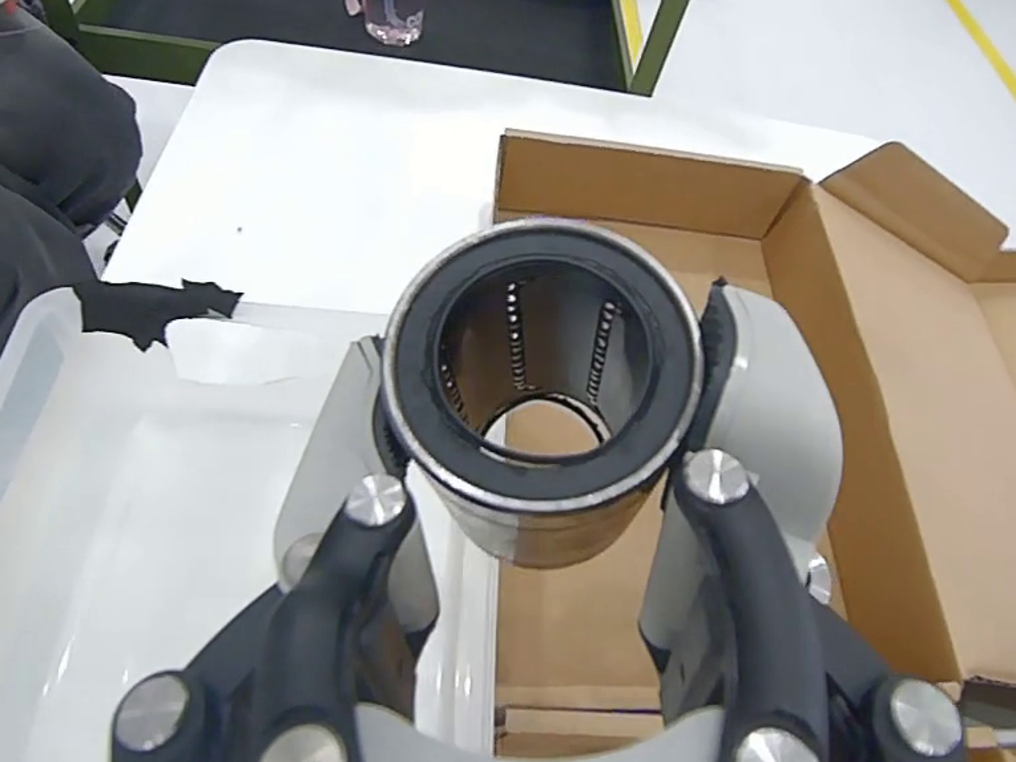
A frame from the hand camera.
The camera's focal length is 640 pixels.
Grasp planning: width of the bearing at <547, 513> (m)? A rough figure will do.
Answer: about 0.05 m
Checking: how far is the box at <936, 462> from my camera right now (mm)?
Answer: about 343 mm
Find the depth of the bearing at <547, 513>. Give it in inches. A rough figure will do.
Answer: about 4 in
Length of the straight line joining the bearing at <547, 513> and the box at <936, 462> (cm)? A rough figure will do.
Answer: about 32 cm
